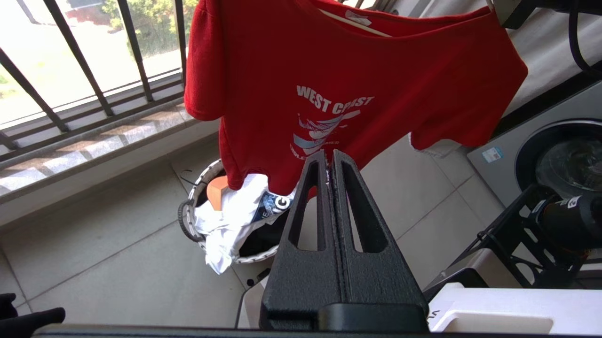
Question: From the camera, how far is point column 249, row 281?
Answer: 128.9 centimeters or so.

